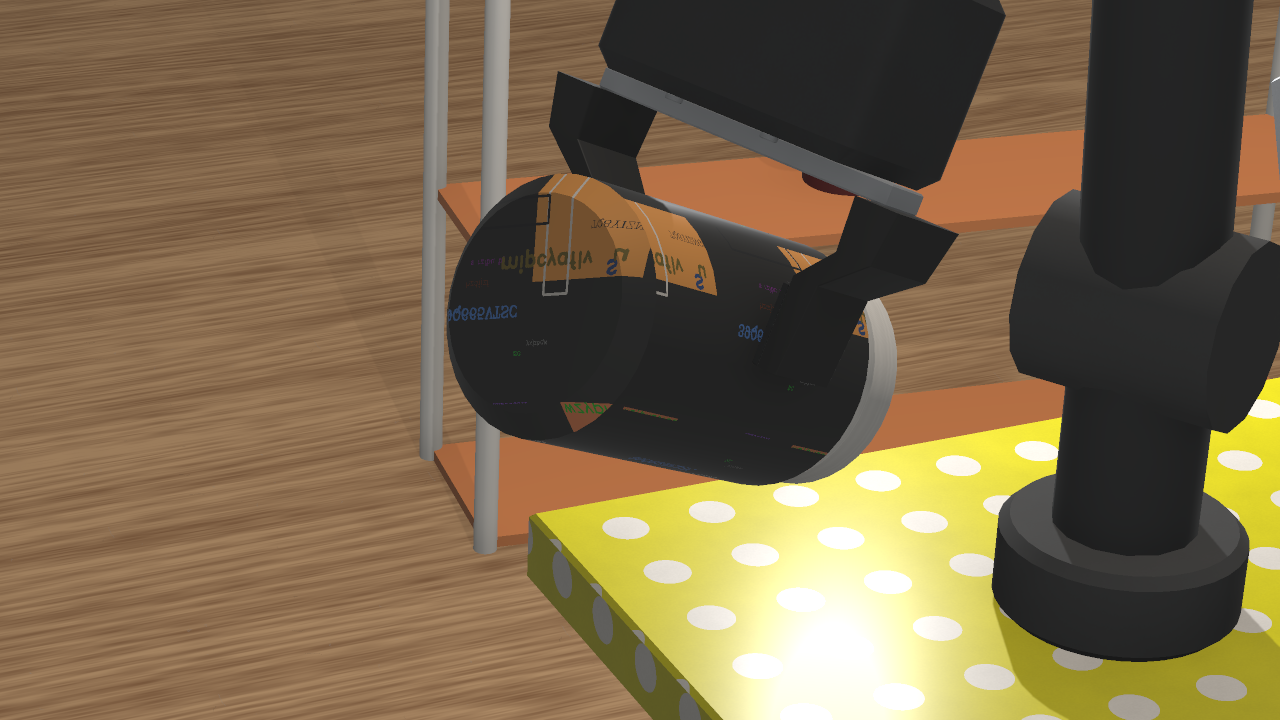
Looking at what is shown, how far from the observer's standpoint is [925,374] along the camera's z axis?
281.3 centimetres

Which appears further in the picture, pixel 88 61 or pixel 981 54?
pixel 88 61

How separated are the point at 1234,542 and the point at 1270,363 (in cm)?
6.7

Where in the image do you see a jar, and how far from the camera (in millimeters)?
(651,338), 792 millimeters

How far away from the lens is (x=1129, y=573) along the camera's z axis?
3.758ft

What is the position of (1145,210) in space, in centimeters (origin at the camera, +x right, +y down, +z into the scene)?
(17.2, -5.1, 109.7)

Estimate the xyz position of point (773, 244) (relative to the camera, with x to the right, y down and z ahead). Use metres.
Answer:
(0.035, -0.031, 0.854)

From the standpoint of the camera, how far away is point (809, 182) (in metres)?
2.561

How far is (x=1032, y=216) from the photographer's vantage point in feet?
8.289

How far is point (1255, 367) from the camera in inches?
44.97

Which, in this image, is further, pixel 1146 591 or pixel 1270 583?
pixel 1270 583

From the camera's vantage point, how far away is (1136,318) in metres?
1.111

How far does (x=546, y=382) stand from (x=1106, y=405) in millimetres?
385

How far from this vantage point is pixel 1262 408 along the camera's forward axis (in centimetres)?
135.4

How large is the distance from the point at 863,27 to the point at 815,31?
0.048ft

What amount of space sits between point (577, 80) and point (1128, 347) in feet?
1.033

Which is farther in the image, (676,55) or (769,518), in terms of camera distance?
(769,518)

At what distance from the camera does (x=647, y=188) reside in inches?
100.15
